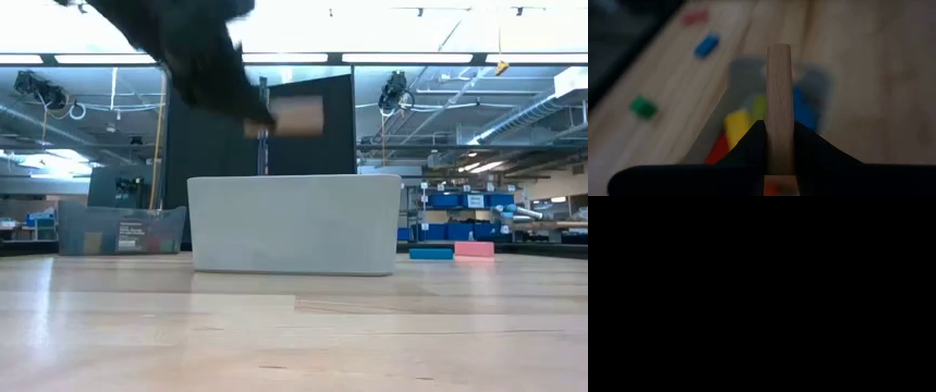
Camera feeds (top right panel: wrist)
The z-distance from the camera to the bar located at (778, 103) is four inches.
